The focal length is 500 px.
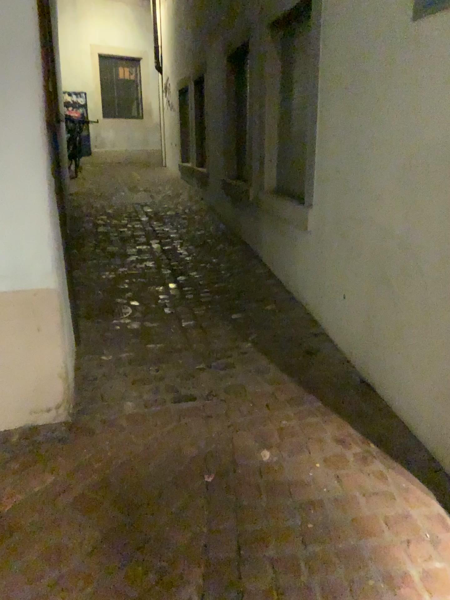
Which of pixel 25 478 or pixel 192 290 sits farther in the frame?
pixel 192 290

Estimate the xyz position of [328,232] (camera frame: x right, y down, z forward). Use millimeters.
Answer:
(576, -340, 2760)

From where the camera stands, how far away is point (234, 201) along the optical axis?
4.89m

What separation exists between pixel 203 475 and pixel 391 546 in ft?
2.19

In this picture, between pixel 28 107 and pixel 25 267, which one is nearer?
pixel 28 107

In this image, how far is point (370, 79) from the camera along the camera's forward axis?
7.04 feet

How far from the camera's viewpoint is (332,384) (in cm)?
239

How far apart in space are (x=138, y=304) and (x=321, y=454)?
1.75 m

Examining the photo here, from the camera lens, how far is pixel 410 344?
78.6 inches

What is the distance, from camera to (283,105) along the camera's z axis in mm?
3396

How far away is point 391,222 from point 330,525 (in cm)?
119

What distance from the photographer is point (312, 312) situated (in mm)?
3104

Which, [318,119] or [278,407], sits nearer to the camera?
[278,407]

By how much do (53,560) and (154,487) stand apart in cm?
40

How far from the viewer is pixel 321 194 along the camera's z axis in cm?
282

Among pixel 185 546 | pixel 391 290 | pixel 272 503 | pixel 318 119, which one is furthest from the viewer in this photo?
pixel 318 119

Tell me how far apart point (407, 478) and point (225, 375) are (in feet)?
3.28

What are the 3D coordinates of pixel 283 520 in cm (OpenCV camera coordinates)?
(19, 74, 163)

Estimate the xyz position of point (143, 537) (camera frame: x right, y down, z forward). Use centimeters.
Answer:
(-25, 76, 155)

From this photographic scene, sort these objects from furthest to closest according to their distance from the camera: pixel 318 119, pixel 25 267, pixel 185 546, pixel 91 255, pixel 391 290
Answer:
pixel 91 255 → pixel 318 119 → pixel 391 290 → pixel 25 267 → pixel 185 546

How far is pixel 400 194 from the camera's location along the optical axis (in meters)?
1.98

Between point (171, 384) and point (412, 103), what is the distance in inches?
62.6

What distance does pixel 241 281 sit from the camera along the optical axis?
12.2 ft
